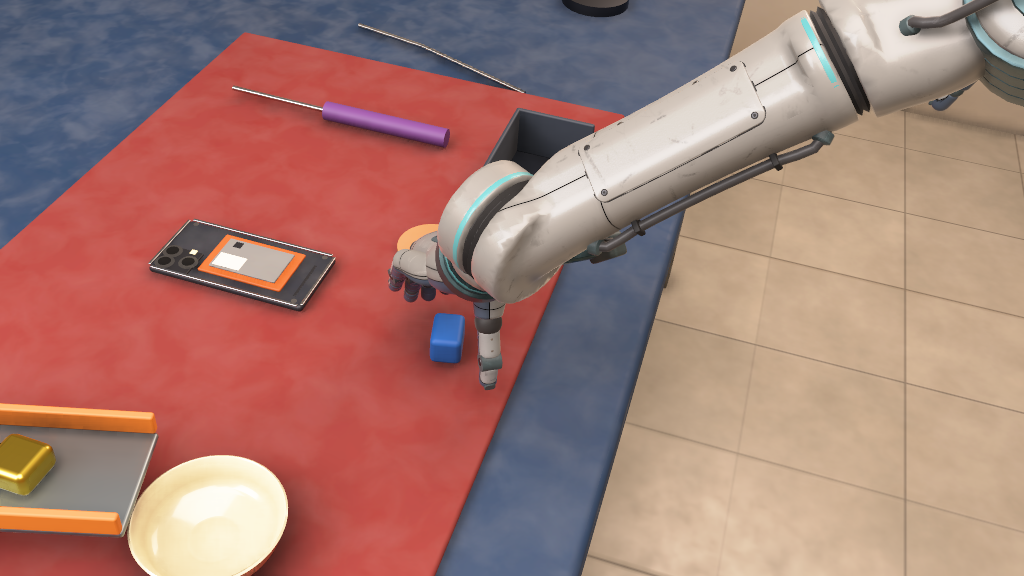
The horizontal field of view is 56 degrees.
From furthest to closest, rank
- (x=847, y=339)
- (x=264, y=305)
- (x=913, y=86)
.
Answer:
(x=847, y=339)
(x=264, y=305)
(x=913, y=86)

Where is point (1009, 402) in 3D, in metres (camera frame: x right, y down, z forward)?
(0.996, 0.229, 1.918)

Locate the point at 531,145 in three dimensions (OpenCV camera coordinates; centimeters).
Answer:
(2.2, -16.2, 108.7)

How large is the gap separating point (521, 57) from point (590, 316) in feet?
1.630

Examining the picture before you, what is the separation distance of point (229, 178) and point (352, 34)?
1.182ft

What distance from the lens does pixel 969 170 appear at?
2526mm

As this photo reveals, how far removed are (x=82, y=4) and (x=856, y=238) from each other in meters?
1.729

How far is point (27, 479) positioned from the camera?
650 millimetres

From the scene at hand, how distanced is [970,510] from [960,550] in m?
0.096

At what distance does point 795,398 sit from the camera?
1888mm

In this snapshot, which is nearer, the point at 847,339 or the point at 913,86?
the point at 913,86

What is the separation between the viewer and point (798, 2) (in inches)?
103.17

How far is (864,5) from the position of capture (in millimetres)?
523

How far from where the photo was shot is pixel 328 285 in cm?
91.9

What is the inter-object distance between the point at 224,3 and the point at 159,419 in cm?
75.8

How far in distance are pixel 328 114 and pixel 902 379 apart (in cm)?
136.2

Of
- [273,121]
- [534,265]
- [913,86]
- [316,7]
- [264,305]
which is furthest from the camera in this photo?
[316,7]

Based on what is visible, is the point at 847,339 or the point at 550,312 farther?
the point at 847,339

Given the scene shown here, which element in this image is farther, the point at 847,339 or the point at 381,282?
the point at 847,339

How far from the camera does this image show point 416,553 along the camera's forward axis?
0.711m

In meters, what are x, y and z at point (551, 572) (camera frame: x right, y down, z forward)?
(0.030, 0.213, 0.716)

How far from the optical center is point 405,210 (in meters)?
1.012

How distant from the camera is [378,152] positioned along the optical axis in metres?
1.086
